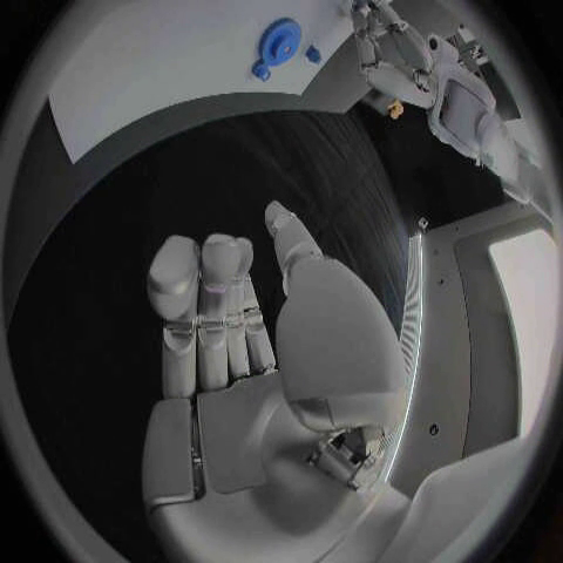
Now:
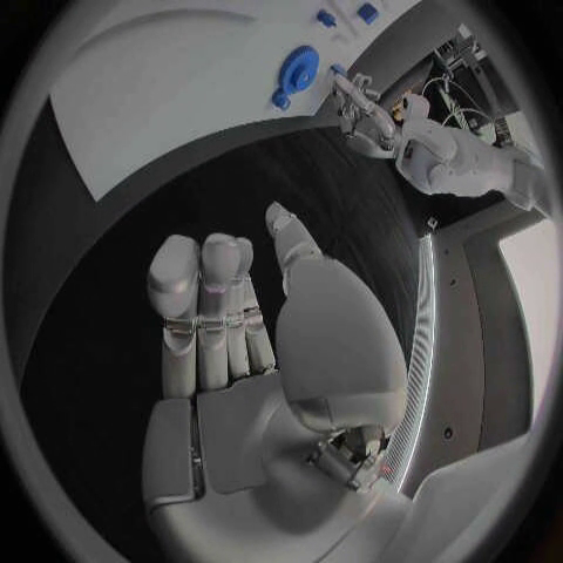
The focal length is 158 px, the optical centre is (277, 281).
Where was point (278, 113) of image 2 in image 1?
[259, 85]
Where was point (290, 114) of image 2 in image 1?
[271, 88]
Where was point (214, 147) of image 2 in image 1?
[190, 116]
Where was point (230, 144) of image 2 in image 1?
[208, 116]
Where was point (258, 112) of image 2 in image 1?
[237, 82]
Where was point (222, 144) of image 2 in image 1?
[199, 114]
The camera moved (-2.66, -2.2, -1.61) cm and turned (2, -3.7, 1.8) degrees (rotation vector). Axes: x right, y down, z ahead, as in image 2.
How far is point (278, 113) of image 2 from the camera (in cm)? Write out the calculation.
Match in image 1: (259, 85)
Lens distortion: too large to triangulate
Depth ≈ 21.4 cm
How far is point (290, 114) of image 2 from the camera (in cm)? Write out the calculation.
Match in image 1: (271, 88)
Lens distortion: too large to triangulate
Depth ≈ 23.7 cm
